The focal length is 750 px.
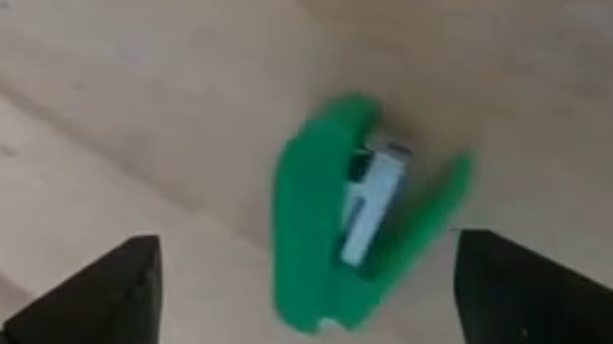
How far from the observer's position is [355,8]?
124mm

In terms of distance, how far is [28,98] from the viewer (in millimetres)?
151

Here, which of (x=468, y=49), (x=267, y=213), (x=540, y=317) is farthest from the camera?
(x=267, y=213)

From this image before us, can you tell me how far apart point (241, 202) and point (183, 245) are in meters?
0.018

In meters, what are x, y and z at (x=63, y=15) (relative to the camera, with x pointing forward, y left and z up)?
(0.141, 0.048, 0.031)

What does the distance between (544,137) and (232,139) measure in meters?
0.055

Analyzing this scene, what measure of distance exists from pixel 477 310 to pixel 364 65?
0.153 ft

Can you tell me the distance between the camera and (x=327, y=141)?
0.118 m

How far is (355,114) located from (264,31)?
0.074ft

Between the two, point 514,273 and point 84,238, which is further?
point 84,238

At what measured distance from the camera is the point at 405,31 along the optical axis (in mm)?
123

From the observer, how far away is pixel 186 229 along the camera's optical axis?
153 mm

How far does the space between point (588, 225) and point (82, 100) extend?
9.6 cm

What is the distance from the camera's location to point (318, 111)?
0.134 m

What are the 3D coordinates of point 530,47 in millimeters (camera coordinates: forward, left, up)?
(119, -34, 20)

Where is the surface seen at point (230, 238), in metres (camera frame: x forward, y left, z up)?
(0.150, 0.016, -0.013)

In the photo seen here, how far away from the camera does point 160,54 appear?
138 mm

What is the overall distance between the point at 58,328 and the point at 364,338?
88 millimetres

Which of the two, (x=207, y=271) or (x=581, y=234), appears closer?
(x=581, y=234)

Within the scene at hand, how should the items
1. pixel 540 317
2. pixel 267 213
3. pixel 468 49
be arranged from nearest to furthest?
1. pixel 540 317
2. pixel 468 49
3. pixel 267 213

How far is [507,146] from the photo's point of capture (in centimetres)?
12.6

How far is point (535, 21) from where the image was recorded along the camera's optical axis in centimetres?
11.7

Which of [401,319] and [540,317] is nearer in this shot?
[540,317]
